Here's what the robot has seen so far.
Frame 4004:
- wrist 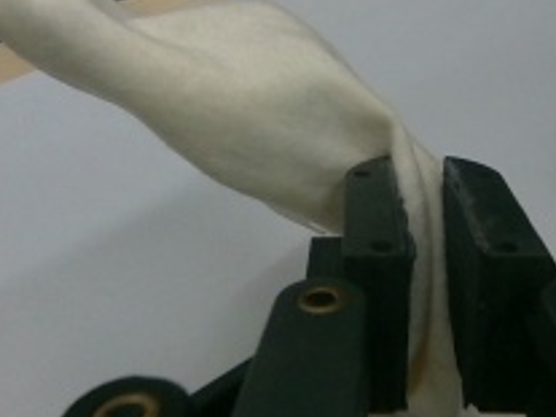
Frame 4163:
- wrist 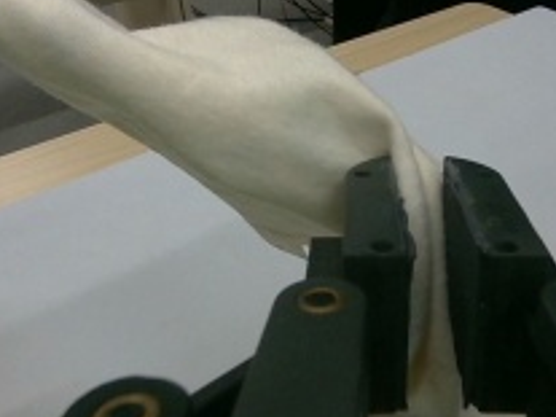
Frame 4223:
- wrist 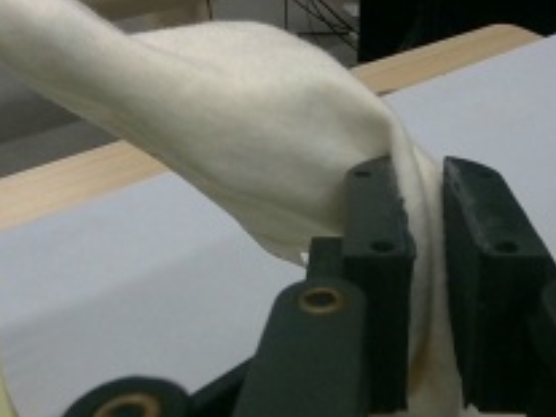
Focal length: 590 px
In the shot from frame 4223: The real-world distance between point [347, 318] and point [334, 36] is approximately 2132 millimetres.
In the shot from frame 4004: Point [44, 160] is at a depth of 345 millimetres.
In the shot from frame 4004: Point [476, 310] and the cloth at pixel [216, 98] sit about 57 millimetres from each other.
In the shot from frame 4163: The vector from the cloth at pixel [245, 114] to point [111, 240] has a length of 289 millimetres.
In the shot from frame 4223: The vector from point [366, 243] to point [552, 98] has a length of 492 millimetres.
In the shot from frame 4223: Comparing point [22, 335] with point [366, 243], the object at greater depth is point [22, 335].
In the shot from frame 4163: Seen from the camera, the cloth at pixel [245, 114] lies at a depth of 108 millimetres.
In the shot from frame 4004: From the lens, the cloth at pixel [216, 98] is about 103 millimetres away.
